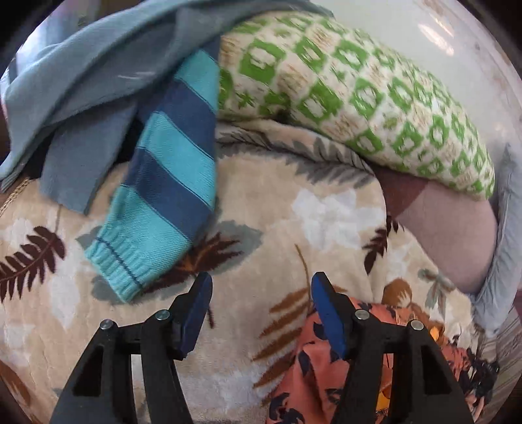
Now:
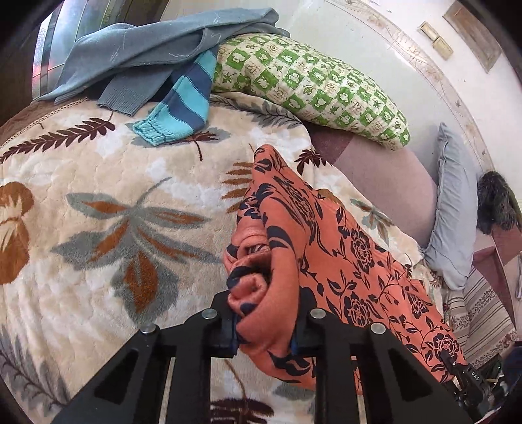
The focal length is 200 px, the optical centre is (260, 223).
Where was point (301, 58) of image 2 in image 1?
[372, 58]
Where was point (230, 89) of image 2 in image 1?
[254, 116]
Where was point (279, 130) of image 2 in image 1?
[341, 191]
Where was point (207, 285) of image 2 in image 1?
out of view
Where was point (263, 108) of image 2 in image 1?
[314, 151]
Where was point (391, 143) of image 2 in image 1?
[476, 196]
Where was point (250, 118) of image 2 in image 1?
[293, 170]
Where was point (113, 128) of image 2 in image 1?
[62, 252]
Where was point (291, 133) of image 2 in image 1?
[359, 197]
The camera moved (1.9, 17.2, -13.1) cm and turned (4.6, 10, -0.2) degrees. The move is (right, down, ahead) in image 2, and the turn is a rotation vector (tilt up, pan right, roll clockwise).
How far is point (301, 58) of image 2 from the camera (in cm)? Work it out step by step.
In image 1: (372, 58)
Lens distortion: too large to triangulate
Estimated depth ≈ 31.8 cm
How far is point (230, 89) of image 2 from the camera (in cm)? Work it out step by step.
In image 1: (254, 116)
Lens distortion: too large to triangulate
Estimated depth ≈ 34.6 cm
